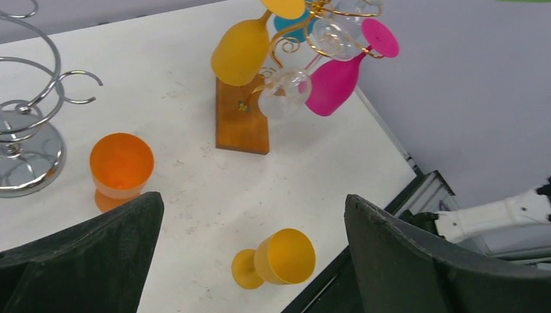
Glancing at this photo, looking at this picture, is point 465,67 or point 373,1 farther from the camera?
point 465,67

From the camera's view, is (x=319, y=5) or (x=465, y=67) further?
(x=465, y=67)

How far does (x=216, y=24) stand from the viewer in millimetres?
830

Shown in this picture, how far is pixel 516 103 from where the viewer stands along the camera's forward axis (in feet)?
2.532

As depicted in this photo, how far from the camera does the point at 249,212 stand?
66.3 cm

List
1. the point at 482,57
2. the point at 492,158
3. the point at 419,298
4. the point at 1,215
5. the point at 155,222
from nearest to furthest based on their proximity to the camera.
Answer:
the point at 419,298, the point at 155,222, the point at 1,215, the point at 482,57, the point at 492,158

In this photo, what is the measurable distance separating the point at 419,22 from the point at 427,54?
85mm

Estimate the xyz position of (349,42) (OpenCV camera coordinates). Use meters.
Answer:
(0.101, -0.157, 0.448)

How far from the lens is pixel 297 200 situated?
0.730 meters

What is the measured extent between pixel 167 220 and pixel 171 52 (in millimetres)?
389

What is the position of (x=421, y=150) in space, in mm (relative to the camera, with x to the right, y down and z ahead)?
(441, -16, 990)

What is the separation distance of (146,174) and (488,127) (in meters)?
0.827

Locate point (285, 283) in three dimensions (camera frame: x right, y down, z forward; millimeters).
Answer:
(14, 186, 468)

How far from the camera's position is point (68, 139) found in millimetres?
559

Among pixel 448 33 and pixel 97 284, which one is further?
pixel 448 33

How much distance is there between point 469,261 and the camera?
2.91 inches

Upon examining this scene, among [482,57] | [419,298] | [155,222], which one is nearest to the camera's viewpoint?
[419,298]

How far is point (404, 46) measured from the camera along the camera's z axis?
896mm

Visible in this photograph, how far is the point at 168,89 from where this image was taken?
690 mm

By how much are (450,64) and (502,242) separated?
539mm

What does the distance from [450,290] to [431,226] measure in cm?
69.3

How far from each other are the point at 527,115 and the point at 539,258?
14.82 inches

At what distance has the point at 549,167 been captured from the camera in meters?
0.780
